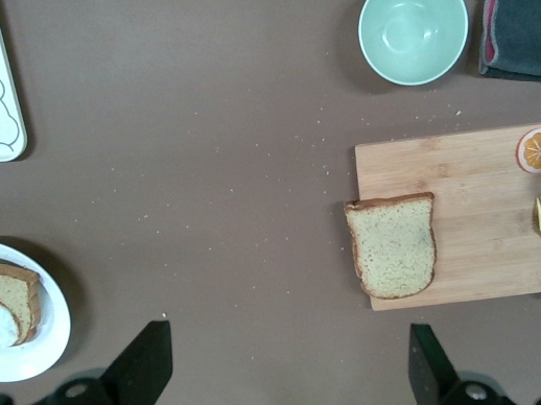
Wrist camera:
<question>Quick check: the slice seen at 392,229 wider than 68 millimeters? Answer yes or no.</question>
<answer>Yes.</answer>
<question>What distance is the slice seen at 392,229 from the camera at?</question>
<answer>522 millimeters.</answer>
